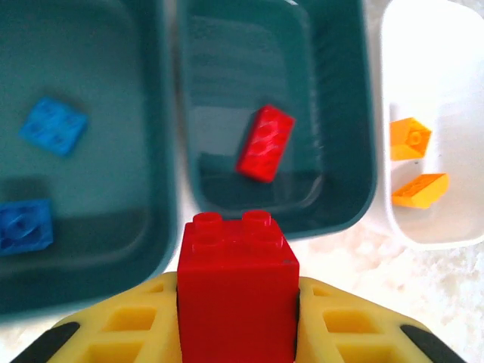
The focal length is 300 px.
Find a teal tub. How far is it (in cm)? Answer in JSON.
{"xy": [290, 54], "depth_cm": 30.1}
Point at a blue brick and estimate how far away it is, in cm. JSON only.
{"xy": [54, 126], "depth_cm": 20.9}
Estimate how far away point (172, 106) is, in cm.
19.6
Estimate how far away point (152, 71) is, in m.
0.230
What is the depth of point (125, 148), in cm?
24.5
